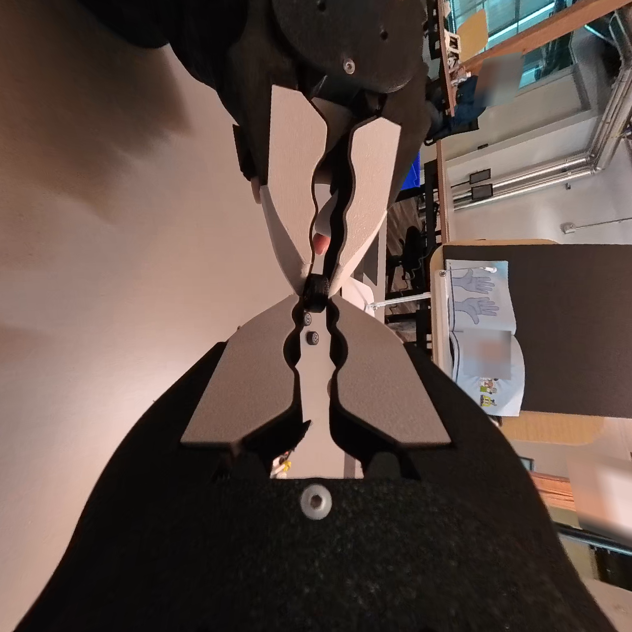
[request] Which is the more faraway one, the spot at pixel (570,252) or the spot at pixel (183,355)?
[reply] The spot at pixel (570,252).
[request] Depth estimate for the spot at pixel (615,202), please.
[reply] 3.779 meters.
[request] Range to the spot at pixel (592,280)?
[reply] 0.444 meters.
